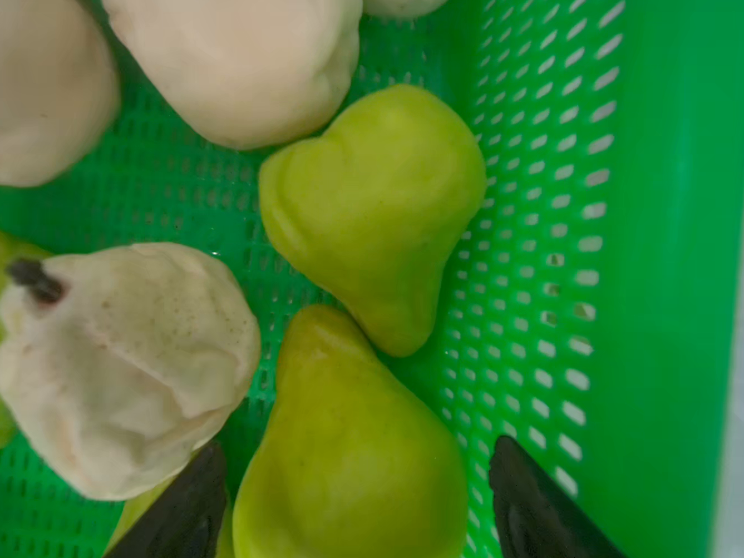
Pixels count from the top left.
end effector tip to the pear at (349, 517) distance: 0.011m
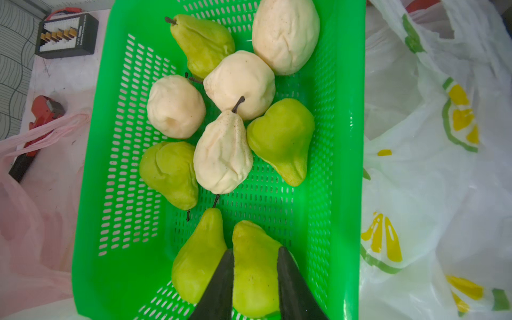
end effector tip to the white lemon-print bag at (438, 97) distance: 0.196m
